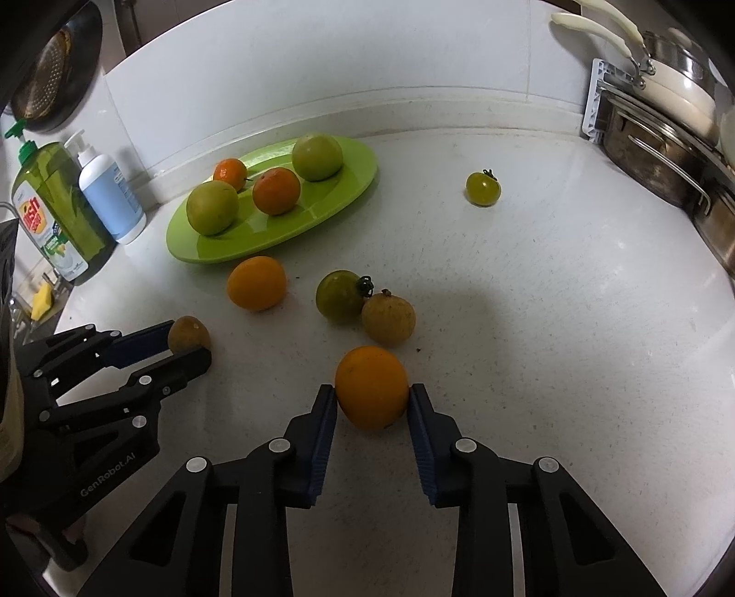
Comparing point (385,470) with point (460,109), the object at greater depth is point (460,109).
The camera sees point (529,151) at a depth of 27.2 cm.
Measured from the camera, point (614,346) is 12.6 cm away.
